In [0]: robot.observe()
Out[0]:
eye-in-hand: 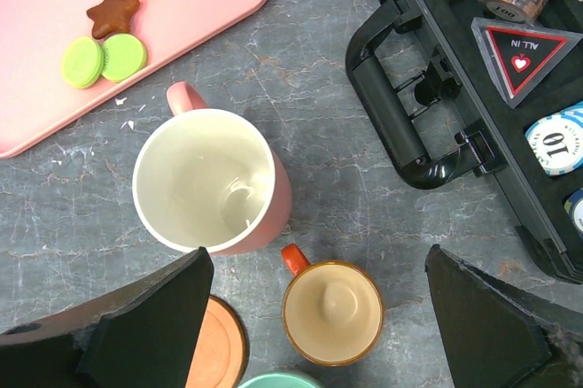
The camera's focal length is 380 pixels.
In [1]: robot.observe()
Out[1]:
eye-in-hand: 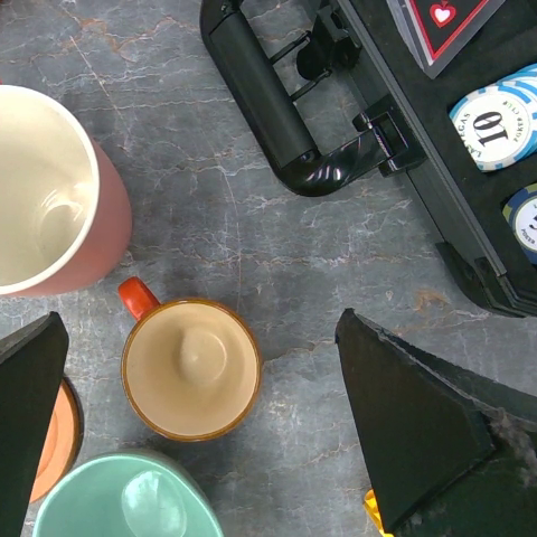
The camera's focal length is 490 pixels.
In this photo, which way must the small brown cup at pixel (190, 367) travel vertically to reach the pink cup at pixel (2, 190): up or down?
up

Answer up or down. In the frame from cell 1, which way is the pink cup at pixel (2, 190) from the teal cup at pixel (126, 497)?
up

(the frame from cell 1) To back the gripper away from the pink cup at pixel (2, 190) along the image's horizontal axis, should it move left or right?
right

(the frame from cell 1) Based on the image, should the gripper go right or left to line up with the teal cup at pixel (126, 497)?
left

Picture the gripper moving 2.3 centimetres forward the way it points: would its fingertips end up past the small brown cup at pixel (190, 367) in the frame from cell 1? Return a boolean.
false

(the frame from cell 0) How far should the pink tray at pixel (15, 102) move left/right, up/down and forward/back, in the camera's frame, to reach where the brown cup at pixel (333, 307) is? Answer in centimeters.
28.8 centimetres right, 17.3 centimetres down, 5.6 centimetres back

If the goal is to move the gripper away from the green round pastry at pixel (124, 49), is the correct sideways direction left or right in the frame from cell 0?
right

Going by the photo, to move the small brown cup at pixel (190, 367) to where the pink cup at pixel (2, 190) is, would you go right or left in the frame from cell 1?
left

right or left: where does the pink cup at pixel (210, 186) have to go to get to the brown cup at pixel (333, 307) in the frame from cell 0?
right

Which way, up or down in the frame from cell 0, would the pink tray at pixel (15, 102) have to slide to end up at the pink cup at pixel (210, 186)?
down

